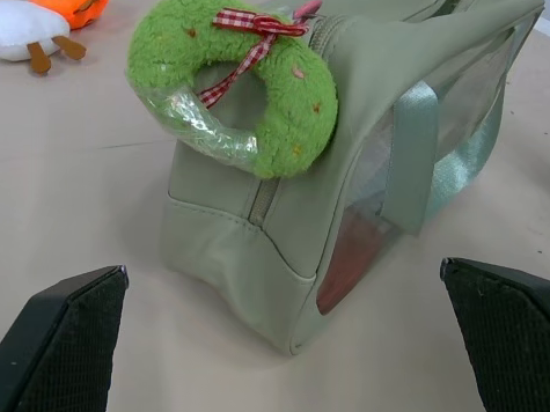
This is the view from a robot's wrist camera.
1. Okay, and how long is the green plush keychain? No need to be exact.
about 8 centimeters
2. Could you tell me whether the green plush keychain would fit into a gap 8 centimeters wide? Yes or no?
yes
